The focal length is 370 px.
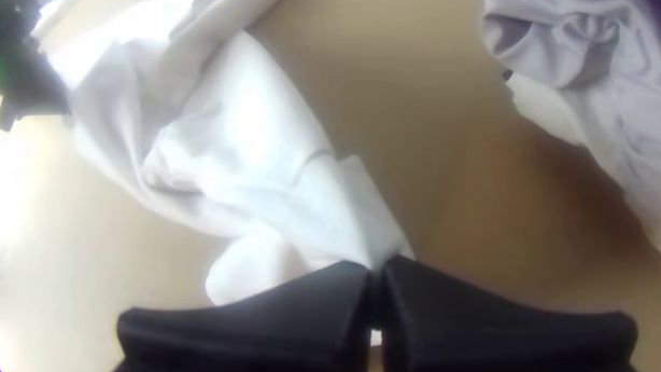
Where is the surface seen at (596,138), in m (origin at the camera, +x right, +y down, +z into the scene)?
(0.174, -0.029, 0.196)

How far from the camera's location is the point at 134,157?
30.3cm

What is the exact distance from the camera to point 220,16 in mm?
366

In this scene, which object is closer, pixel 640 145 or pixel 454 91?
pixel 640 145

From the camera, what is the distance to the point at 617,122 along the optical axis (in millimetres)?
174

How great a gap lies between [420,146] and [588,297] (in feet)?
0.587

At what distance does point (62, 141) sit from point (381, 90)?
0.415 m

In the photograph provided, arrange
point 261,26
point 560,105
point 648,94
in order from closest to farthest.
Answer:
point 648,94, point 560,105, point 261,26

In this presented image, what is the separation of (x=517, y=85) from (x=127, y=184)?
13.85 inches

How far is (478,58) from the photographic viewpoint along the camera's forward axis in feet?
1.074

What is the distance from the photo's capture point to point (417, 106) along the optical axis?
1.028 ft

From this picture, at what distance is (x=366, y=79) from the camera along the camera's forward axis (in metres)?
0.339

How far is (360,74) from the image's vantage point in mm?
344

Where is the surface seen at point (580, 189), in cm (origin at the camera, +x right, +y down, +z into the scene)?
(19.7, 0.5, 24.6)

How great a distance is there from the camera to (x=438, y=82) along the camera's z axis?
322mm

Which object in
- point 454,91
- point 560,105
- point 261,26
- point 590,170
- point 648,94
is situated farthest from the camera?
point 261,26

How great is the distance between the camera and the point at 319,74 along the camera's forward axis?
353 millimetres

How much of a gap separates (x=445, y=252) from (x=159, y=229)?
0.236 metres

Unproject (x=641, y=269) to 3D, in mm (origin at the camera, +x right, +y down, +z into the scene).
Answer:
(233, 69, 203)

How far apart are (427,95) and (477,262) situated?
15.6cm

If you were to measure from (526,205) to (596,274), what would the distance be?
0.078 m

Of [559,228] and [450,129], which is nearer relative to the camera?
[559,228]

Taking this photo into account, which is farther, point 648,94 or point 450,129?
point 450,129
